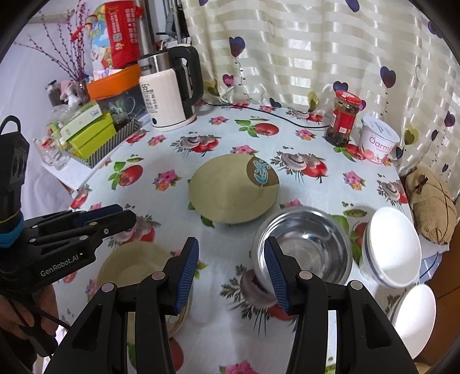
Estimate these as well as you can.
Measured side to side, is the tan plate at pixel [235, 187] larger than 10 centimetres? Yes
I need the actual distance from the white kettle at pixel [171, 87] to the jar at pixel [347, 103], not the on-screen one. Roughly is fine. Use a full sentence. The real-world distance between the white kettle at pixel [171, 87] and the jar at pixel [347, 103] is approximately 42 centimetres.
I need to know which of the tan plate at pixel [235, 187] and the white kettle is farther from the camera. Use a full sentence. Of the tan plate at pixel [235, 187] and the white kettle, the more remote from the camera is the white kettle.
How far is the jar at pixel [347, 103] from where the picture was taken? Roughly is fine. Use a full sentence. Seen from the camera, the jar at pixel [347, 103] lies at a depth of 28 centimetres.
